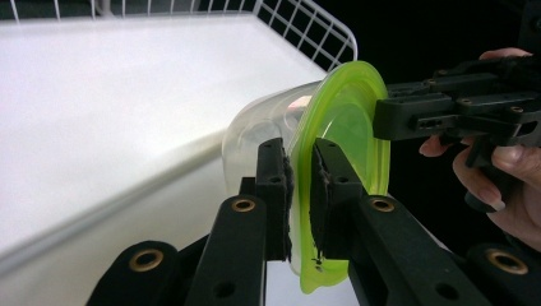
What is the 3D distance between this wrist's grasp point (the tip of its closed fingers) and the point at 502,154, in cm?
13.8

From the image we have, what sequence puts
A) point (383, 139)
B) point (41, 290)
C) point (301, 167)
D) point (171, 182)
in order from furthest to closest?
point (171, 182)
point (41, 290)
point (383, 139)
point (301, 167)

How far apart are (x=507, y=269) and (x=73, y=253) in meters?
0.336

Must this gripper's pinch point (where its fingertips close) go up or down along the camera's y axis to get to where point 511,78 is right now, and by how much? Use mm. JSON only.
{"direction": "up", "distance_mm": 55}

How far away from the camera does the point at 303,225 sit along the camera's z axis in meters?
0.111

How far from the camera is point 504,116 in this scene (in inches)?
5.71

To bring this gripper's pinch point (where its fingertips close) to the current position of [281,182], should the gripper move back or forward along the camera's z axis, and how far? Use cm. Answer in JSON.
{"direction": "back", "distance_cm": 3.3}

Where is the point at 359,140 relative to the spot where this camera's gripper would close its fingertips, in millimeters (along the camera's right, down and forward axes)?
(41, -15, 44)

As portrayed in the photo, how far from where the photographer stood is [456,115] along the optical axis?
15.6cm

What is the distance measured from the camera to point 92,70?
0.636 ft

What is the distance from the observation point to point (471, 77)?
180mm

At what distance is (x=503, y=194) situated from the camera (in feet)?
0.664

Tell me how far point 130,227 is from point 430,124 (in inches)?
12.21

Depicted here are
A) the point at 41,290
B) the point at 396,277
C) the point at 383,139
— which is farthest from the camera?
the point at 41,290

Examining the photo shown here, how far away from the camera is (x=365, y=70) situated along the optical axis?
0.149 meters

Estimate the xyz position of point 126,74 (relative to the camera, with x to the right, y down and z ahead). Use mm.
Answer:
(-108, -59, 207)

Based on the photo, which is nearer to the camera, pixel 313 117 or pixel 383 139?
pixel 313 117

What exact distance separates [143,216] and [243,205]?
0.294m

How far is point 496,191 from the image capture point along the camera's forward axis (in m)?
0.194

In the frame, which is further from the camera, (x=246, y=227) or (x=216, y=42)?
(x=216, y=42)

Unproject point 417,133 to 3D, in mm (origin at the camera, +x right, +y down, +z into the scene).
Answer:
(87, -12, 162)

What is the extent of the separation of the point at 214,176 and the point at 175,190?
61 mm

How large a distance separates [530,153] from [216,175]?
337mm

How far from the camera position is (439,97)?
0.156m

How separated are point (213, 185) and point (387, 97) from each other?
28.4cm

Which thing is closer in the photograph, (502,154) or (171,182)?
(502,154)

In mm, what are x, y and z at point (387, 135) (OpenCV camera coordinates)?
(67, -10, 160)
